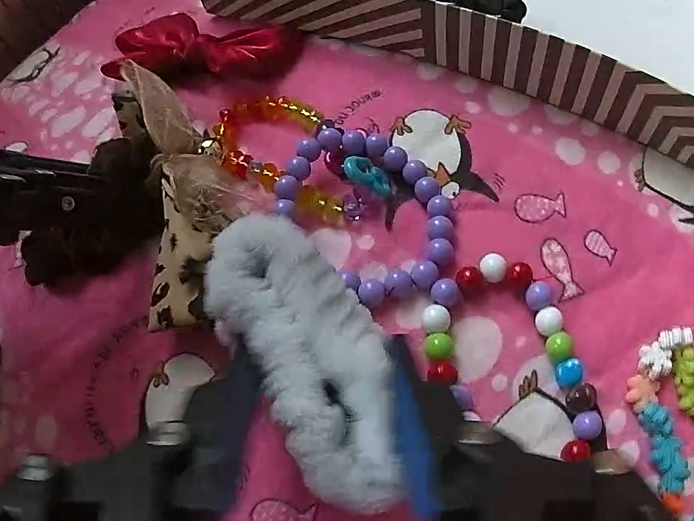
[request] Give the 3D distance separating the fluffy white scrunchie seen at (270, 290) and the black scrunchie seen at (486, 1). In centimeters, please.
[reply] 18.8cm
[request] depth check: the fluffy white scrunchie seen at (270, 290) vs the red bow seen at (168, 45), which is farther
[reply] the red bow
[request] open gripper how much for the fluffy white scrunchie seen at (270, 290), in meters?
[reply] 0.031m
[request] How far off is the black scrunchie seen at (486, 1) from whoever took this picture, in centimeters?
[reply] 19.9cm
